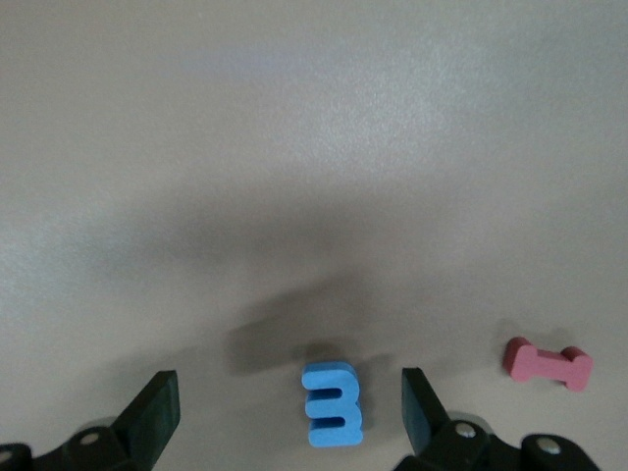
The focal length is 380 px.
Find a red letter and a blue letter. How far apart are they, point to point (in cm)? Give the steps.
Red letter: at (549, 364), depth ≈ 15.8 cm
Blue letter: at (333, 402), depth ≈ 16.4 cm
Offset in the image plane ≈ 9.2 cm
Depth offset = 16.4 - 15.8 = 0.6 cm
Distance = √(offset in the image plane² + depth offset²) = √(9.2² + 0.6²) = 9.2 cm
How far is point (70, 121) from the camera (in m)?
0.153
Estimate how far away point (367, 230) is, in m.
0.158
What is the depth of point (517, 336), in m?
0.165
